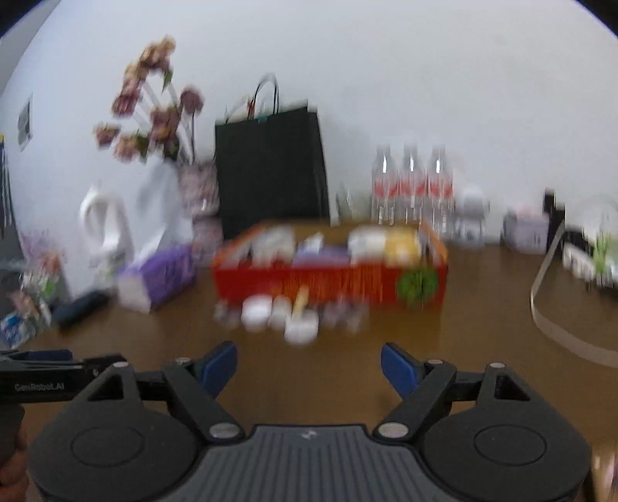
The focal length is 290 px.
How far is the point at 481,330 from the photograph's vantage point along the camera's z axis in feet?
0.987

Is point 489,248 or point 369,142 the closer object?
point 489,248

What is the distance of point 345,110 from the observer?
0.597 m

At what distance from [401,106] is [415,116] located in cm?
3.9

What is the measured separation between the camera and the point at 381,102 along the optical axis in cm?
56.3

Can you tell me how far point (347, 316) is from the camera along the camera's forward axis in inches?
14.07

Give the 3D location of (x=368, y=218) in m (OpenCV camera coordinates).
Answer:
(0.137, -0.141, 0.662)

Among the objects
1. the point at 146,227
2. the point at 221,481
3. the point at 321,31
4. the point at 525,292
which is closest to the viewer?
the point at 221,481

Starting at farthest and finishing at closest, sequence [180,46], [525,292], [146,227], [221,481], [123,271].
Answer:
[146,227]
[180,46]
[123,271]
[525,292]
[221,481]

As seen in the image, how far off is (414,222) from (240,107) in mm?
501

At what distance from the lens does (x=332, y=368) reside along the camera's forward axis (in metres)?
0.282

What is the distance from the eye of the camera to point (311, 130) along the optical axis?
55.0 cm

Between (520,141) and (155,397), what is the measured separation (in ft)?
2.544

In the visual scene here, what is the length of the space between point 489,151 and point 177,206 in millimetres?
921

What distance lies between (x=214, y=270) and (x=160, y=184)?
2.148ft

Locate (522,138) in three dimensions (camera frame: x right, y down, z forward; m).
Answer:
(0.504, -0.332, 0.481)

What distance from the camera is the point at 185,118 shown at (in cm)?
57.6

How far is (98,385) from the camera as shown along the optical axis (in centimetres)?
6.6

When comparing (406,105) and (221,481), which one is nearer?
(221,481)

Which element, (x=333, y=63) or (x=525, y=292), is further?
(x=333, y=63)

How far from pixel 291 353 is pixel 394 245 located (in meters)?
0.229

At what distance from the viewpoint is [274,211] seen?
0.636 metres

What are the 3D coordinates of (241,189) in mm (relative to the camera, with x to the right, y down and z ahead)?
(-160, -206, 637)
